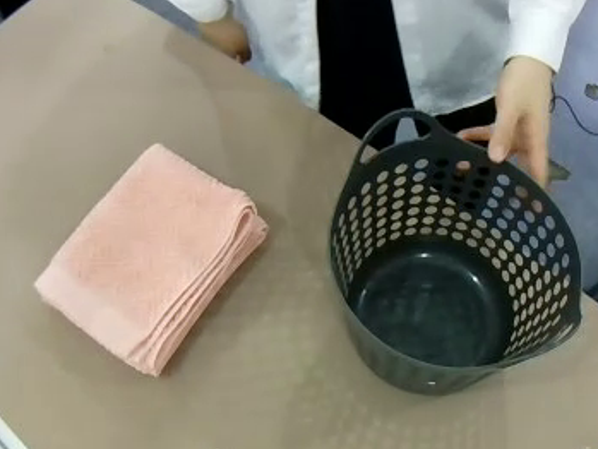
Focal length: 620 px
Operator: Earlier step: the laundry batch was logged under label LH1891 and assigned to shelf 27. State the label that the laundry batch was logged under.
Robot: The laundry batch was logged under label LH1891.
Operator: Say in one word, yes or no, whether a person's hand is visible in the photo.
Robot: Yes
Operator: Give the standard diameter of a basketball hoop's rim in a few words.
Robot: 18 inches (about 46 cm)
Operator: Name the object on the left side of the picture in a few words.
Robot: A folded pink towel
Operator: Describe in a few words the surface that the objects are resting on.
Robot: A plain brownish-beige tabletop
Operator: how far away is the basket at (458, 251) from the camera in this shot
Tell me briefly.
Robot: I'd estimate 75.2cm.
